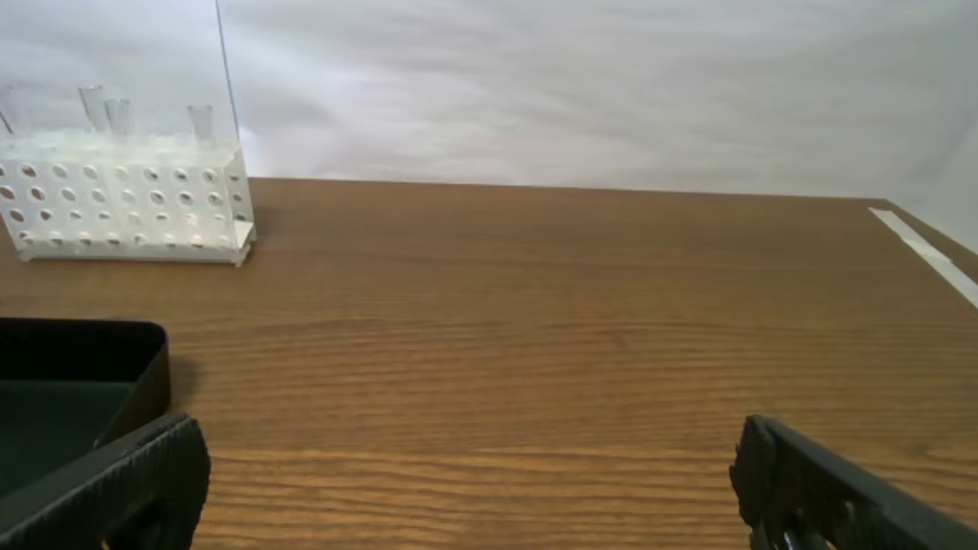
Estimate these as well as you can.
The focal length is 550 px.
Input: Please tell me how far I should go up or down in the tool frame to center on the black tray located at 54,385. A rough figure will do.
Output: down: 14 centimeters
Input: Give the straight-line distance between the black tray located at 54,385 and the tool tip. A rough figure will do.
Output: 34 centimeters
